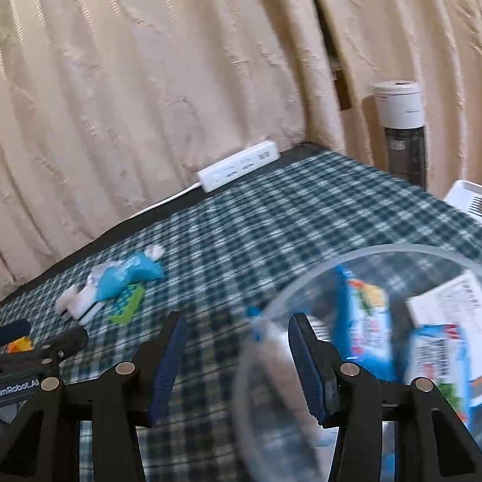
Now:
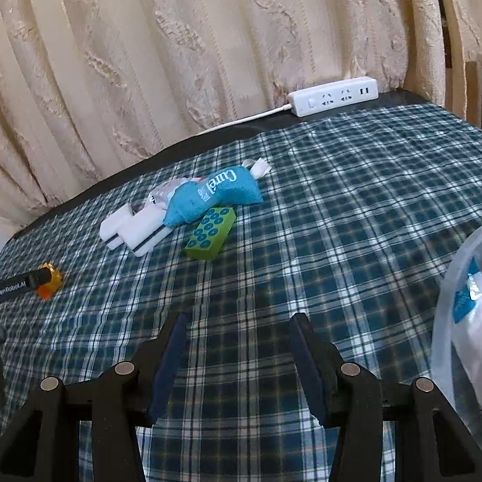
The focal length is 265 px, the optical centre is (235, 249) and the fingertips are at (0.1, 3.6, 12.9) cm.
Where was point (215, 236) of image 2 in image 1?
[127, 306]
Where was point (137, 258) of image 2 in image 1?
[81, 326]
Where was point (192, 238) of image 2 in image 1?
[114, 309]
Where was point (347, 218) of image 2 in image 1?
[218, 281]
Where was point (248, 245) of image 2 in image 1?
[149, 311]
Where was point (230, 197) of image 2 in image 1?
[138, 277]
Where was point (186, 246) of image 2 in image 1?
[110, 315]
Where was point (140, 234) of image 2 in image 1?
[83, 308]
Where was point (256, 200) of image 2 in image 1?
[158, 276]
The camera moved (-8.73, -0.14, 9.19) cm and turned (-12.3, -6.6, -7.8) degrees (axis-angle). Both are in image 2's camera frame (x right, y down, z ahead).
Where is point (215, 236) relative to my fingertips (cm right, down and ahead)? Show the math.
Same point in image 1: (127, 306)
Lens distortion: too large to triangulate
Depth by eye: about 24.6 cm
Right of the camera = (x - centre x) * depth / focal length = (215 - 235) * 24.6 / 265 = -1.9 cm
Down from the camera = (y - centre y) * depth / focal length = (236 - 249) * 24.6 / 265 = -1.2 cm
Offset = (right, down, depth) - fingertips = (-1.9, -1.2, 24.6) - (0.1, 3.6, 12.9) = (-2.0, -4.8, 11.7) cm
Is that point where the fingertips would close? no
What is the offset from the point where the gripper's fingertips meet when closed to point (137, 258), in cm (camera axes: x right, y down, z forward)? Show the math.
Same point in image 1: (81, 326)
Lens distortion: too large to triangulate
Depth by eye: about 28.8 cm
Right of the camera: about -11.2 cm
Down from the camera: about 1.0 cm
Offset = (right, down, depth) - fingertips = (-11.2, 1.0, 28.8) - (0.1, 3.6, 12.9) = (-11.3, -2.6, 15.9) cm
Is that point where the fingertips would close? no
